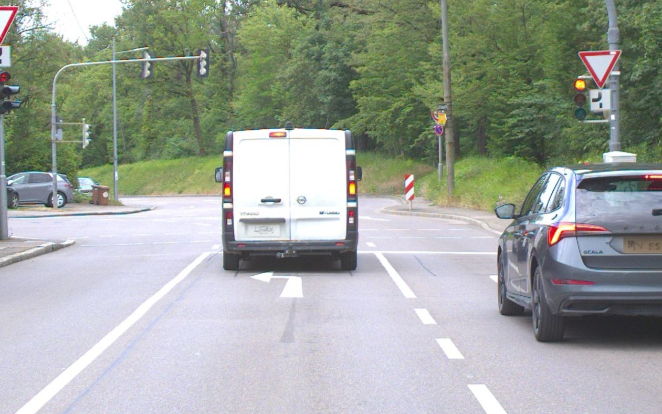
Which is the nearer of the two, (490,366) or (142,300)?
(490,366)

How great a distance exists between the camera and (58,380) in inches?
504

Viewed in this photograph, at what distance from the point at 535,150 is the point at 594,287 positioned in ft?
158

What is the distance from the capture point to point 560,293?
571 inches

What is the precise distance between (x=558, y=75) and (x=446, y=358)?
47.8 meters

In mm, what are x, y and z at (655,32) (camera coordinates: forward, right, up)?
(42203, 7603, 4071)

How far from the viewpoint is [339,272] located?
25.4 metres

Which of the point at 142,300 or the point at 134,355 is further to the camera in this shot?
the point at 142,300

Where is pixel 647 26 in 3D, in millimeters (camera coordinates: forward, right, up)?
(42831, 7529, 4271)

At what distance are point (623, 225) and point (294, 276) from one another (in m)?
11.5

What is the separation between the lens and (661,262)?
13.8 metres

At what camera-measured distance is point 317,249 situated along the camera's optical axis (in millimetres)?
23972

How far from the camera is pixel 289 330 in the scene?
16.5 m

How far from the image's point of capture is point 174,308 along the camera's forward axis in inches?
750

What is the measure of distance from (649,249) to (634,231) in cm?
18

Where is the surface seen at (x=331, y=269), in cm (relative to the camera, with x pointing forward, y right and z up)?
(2619, 0, -91)

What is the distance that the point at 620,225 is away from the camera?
13756 mm

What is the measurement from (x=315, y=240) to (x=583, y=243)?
1035cm

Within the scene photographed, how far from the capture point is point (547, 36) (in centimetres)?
6170

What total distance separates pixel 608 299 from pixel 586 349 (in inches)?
49.3
